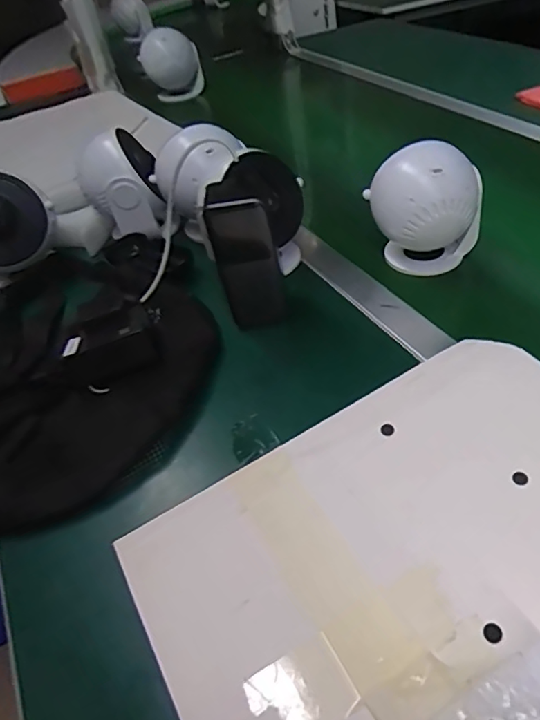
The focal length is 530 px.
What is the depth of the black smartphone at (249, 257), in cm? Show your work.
Opposite edges: (231, 205), (266, 325)
Physical size across the line of sight ~ 11.2 cm
Size in the image = sqrt((266 - 231)**2 + (325 - 205)**2) = 125 px
Depth = focal length * physical size / size in the image = 530 * 11.2 / 125 = 47.5 cm
